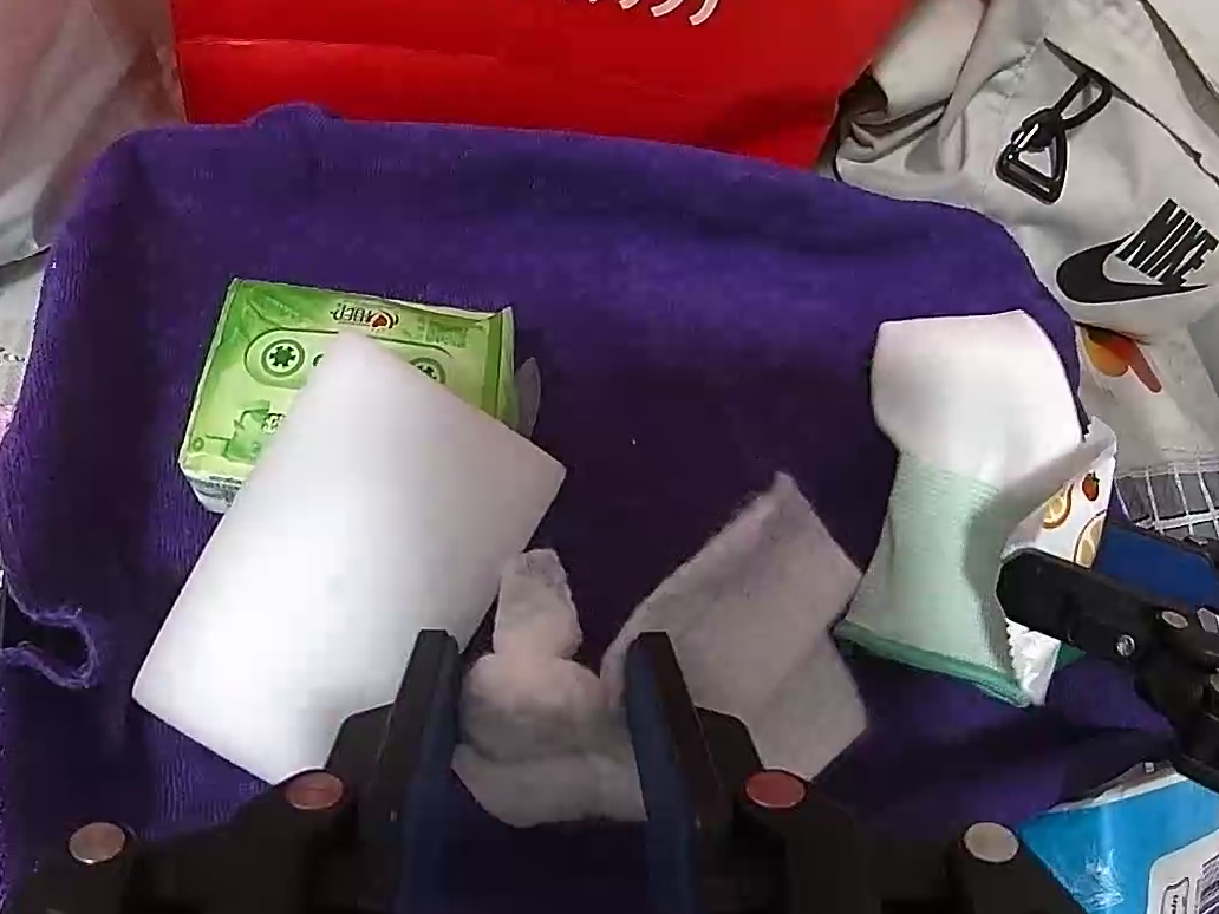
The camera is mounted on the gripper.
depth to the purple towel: 22.7 cm
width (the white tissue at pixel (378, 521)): 4.0 cm
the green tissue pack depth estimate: 15.7 cm
